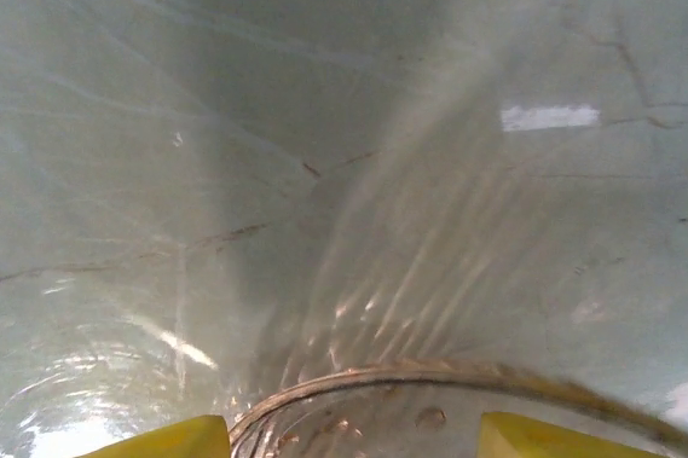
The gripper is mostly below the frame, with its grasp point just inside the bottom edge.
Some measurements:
What depth does the camera see the plate located at (368, 451) at in centimeters?
Answer:
9.9
What planar move lines the claw up with the plate located at (368, 451), no forward motion in centimeters? Use signs: + is left and up.
Answer:
-0.3, -0.8
